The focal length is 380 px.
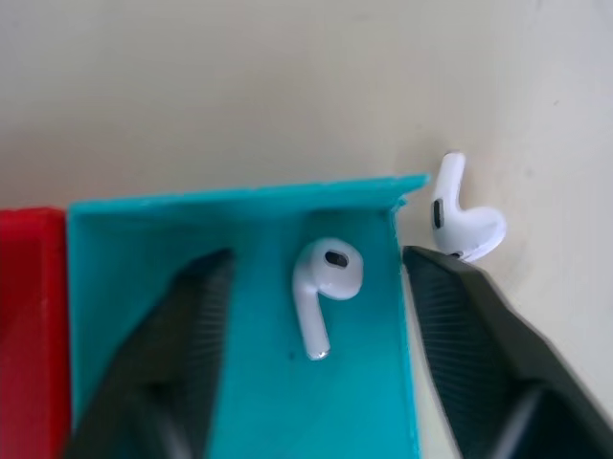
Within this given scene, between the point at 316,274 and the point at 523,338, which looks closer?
the point at 523,338

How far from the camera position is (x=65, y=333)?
2.93 inches

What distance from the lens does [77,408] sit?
0.073 metres

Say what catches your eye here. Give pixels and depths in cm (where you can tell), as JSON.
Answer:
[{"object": "earbuds", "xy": [324, 286], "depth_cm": 9.5}, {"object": "blue tray", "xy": [144, 286]}]

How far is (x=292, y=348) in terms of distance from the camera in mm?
103

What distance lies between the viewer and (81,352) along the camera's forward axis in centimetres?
7.5

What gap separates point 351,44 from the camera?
0.120 metres

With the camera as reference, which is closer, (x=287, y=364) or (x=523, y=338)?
(x=523, y=338)

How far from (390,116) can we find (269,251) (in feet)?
0.186

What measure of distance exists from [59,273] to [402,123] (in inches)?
3.93

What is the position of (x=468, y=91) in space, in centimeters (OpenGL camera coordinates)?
(5.4, 4.4, -12.1)

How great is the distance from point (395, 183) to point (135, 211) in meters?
0.052

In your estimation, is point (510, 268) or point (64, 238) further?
point (510, 268)

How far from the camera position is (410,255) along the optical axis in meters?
0.102

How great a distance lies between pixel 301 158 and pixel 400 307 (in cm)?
5.2

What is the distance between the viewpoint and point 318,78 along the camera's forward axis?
0.386 ft

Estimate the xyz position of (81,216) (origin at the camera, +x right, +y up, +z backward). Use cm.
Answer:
(-4.4, 0.2, -7.4)

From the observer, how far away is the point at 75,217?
0.073 meters
